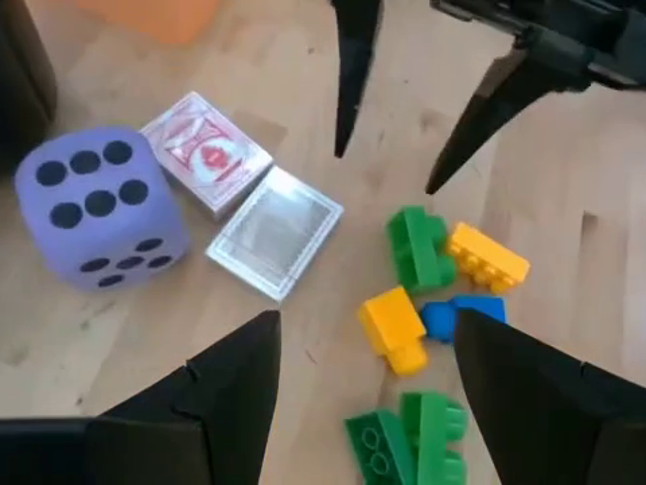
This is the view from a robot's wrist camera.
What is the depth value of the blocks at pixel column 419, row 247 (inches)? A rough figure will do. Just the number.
13
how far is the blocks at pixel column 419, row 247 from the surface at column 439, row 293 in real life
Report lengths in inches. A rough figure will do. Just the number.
2
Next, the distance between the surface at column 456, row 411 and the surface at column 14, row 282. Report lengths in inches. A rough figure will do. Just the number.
13
